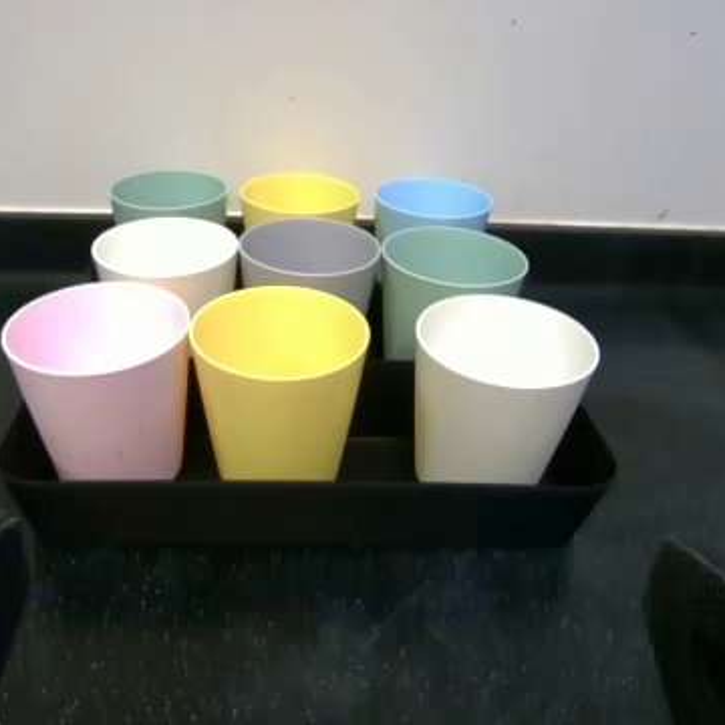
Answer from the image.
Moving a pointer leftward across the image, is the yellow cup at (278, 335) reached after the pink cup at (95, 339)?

no

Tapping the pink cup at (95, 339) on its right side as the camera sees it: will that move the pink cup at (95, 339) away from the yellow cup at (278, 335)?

yes

